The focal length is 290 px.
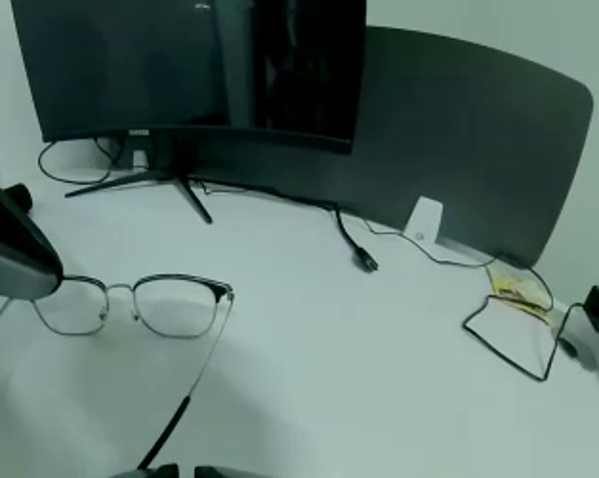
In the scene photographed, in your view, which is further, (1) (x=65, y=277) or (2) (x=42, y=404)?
(1) (x=65, y=277)

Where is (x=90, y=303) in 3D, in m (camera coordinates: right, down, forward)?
(-0.172, 0.048, 0.196)

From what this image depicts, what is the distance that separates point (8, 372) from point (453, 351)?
343 mm

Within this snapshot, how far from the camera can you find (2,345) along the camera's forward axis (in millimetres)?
131

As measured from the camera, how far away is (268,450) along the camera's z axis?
0.124 meters

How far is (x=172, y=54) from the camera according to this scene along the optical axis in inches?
14.15

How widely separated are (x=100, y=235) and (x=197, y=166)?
0.868 ft

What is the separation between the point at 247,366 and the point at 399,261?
0.813 ft

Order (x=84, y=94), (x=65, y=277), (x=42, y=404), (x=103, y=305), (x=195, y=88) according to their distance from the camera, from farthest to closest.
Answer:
(x=84, y=94)
(x=195, y=88)
(x=65, y=277)
(x=103, y=305)
(x=42, y=404)

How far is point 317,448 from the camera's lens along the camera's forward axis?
132 millimetres

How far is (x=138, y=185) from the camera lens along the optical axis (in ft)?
1.672

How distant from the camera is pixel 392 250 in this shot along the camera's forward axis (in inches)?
15.28

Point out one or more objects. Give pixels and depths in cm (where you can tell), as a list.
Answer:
- glasses (176, 307)
- desk (390, 406): 16.9 cm

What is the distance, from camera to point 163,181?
0.536 meters

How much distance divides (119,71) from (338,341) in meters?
0.483

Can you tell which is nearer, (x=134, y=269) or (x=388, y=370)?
(x=388, y=370)

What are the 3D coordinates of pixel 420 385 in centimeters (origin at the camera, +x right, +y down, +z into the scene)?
(8.9, 9.3, 19.1)

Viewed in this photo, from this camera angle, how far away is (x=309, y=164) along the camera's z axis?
469 millimetres
